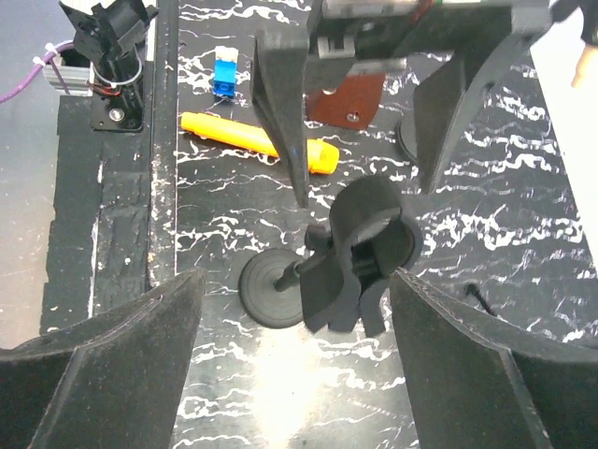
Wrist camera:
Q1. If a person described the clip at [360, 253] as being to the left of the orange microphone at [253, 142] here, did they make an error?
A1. yes

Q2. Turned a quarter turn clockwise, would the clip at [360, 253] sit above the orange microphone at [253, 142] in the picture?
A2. no

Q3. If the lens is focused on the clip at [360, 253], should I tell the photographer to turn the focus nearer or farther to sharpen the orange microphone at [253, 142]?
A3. farther

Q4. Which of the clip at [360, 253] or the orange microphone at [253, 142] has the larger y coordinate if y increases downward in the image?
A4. the clip

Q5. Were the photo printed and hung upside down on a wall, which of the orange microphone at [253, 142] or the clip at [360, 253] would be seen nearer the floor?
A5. the orange microphone

